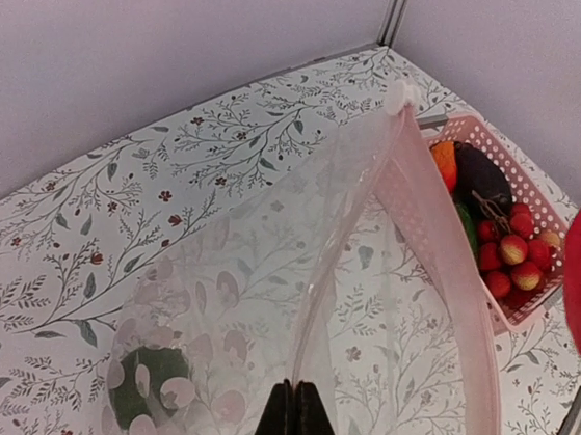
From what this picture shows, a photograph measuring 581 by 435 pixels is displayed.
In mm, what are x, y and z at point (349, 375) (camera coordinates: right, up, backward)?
(64, -170, -353)

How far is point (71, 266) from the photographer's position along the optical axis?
35.8cm

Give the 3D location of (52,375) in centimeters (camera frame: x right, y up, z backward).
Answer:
(-24.9, -16.5, -28.8)

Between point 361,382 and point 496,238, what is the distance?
252 mm

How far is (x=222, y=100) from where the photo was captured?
54.7 cm

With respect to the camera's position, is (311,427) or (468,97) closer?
(311,427)

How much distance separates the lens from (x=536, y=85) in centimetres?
55.1

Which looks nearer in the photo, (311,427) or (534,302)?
(311,427)

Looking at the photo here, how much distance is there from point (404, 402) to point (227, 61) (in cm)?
54.5

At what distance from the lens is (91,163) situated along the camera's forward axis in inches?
17.45

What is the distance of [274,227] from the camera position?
458 mm

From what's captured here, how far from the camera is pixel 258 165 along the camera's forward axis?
478 mm

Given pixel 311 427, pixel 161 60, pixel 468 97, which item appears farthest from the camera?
pixel 468 97

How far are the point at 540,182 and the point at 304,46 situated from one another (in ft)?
1.724

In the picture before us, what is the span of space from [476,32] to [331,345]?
2.178 ft

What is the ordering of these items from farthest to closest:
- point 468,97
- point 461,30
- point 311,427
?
1. point 468,97
2. point 461,30
3. point 311,427

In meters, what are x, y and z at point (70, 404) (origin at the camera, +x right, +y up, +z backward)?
(-0.223, -0.189, -0.276)

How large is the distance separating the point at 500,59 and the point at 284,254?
0.590 m

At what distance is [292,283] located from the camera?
16.51 inches

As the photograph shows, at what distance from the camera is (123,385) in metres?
0.302

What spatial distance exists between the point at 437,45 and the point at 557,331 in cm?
62.8

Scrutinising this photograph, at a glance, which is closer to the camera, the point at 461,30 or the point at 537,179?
the point at 537,179

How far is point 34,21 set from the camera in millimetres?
281
